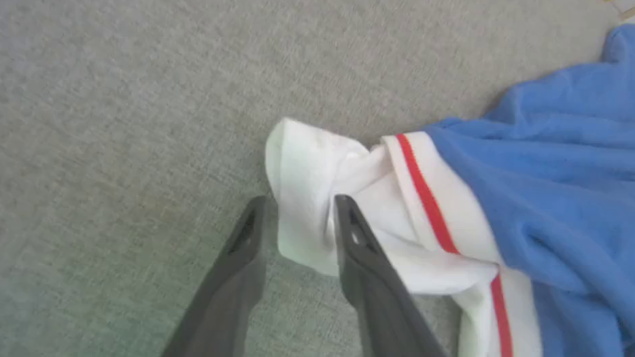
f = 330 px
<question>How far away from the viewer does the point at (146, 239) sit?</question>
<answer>I'd say 10.0 cm.</answer>
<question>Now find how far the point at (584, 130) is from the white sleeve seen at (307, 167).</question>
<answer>Just about 16.2 cm.</answer>
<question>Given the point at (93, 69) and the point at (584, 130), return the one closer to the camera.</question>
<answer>the point at (93, 69)</answer>
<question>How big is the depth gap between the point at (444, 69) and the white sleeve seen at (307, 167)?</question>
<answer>by 5.3 cm</answer>
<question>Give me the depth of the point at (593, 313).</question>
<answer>Estimated at 12.9 cm.</answer>
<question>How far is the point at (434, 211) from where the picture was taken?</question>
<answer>Maybe 12.2 cm.</answer>
